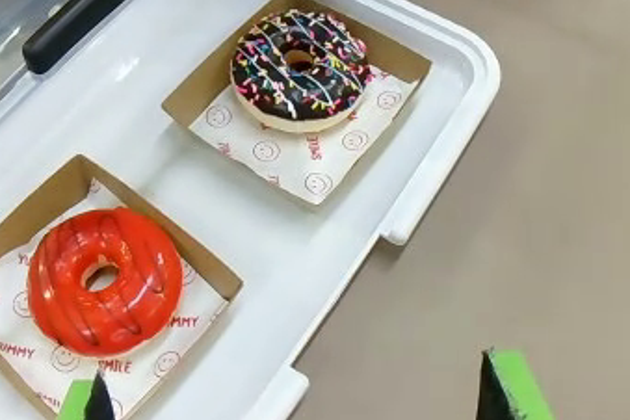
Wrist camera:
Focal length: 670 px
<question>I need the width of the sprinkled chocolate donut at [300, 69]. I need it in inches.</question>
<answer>3.5</answer>
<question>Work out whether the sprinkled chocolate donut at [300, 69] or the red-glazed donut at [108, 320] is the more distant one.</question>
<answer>sprinkled chocolate donut</answer>
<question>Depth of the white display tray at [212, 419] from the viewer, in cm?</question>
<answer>36.1</answer>
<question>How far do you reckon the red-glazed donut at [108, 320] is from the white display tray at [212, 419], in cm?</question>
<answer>8.1</answer>
